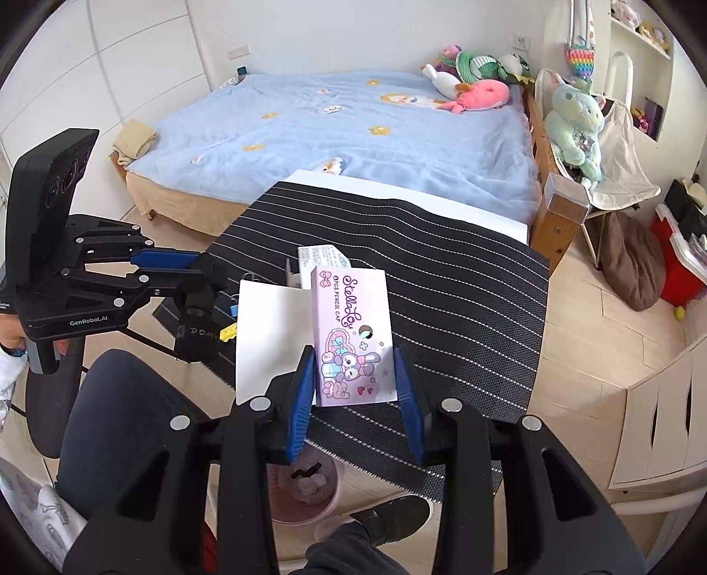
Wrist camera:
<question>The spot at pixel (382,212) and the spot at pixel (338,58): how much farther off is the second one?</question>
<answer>84.3 centimetres more distance.</answer>
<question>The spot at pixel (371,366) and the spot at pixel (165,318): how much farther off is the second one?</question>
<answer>17.4 centimetres more distance.</answer>
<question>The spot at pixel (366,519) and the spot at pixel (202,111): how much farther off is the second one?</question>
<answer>69.0 centimetres more distance.</answer>
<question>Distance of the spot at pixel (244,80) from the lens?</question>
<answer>It's 139.0 centimetres away.</answer>
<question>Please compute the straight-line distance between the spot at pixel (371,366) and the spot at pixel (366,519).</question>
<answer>My estimate is 56.0 centimetres.</answer>
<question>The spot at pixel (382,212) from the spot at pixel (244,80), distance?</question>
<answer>189.2 centimetres</answer>
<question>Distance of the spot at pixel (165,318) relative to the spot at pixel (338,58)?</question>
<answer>Best guess: 165.7 centimetres.</answer>
